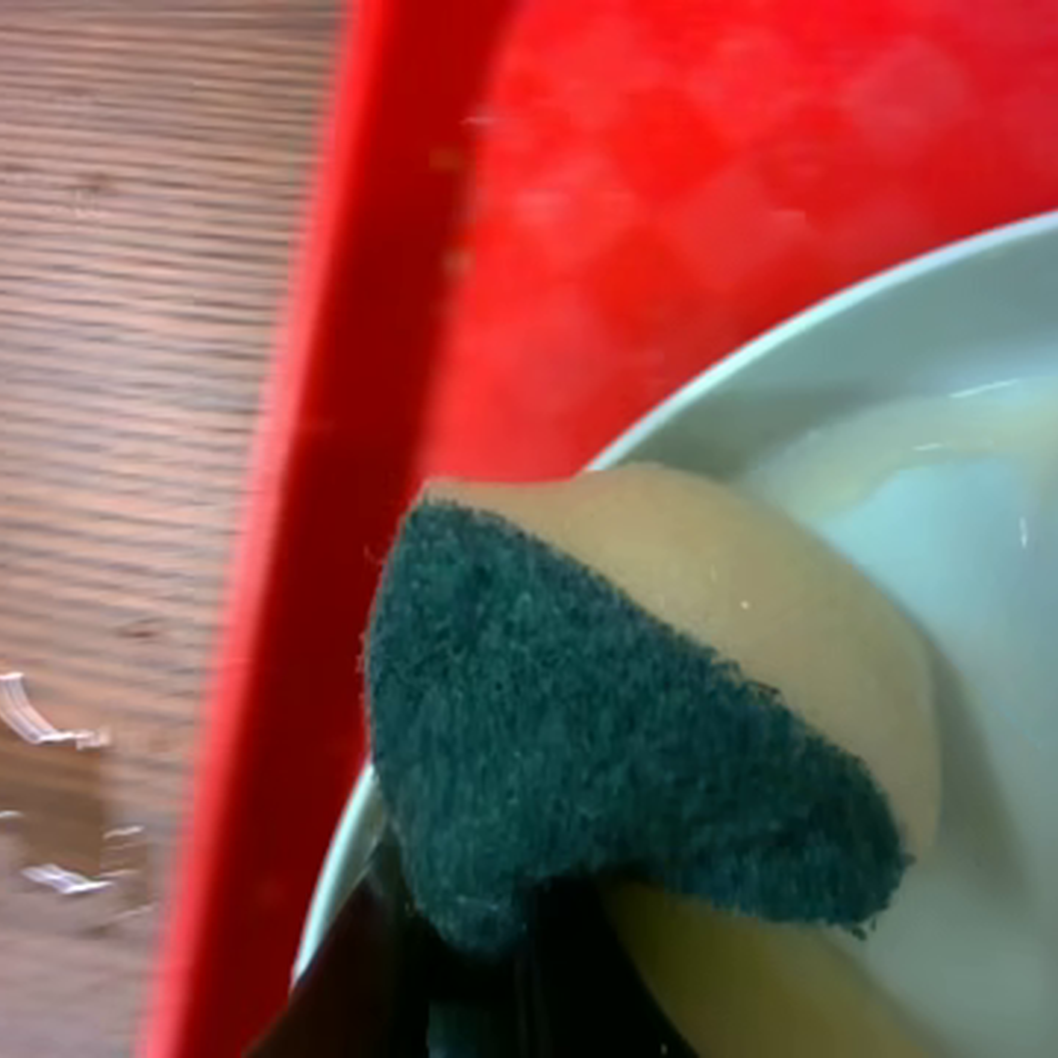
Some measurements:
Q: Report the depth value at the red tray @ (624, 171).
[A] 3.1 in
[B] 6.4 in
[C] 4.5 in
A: [C]
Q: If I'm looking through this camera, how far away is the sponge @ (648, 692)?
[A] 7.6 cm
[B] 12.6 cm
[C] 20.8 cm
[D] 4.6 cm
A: [A]
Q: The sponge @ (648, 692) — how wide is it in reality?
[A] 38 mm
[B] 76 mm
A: [A]
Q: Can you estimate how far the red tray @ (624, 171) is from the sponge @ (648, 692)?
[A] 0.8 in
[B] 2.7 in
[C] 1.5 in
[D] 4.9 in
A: [B]
